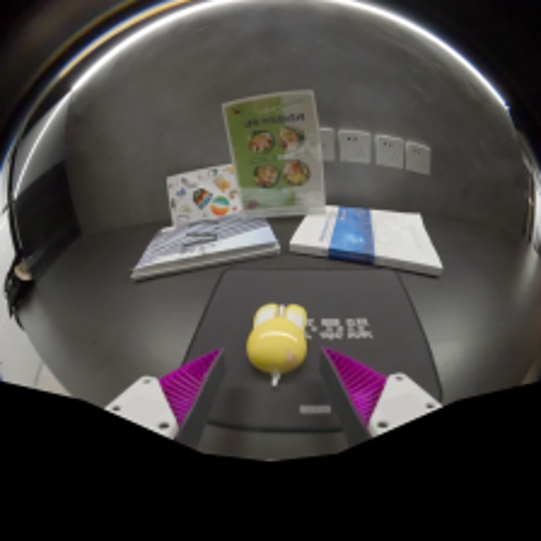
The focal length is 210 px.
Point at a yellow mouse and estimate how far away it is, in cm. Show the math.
Position in the image: (276, 341)
Edges: (247, 345), (305, 345)
Apparent size = 305 - 247 = 58 px
Physical size ≈ 5.5 cm
Depth = focal length · physical size / apparent size = 210 · 5.5 / 58 = 19.9 cm
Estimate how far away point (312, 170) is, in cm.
44.0
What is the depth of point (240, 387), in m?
0.187
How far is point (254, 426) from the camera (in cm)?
15.1
